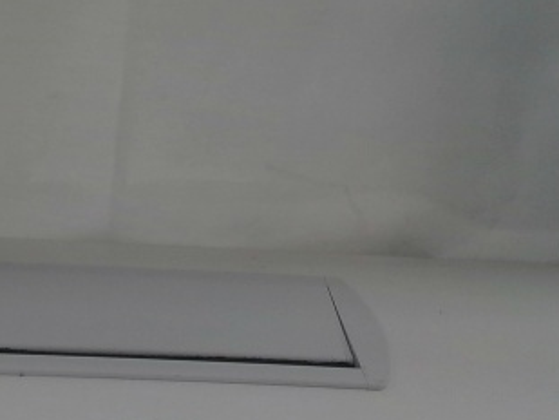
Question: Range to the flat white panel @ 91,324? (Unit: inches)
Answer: 18.5 in

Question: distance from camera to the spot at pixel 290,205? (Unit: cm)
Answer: 58.4 cm

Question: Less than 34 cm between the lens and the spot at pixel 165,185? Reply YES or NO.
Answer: NO

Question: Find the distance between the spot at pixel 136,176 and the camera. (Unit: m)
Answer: 0.555 m

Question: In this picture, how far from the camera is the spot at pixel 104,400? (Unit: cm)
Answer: 41.1 cm

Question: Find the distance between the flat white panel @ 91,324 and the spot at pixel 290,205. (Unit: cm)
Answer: 17.8 cm

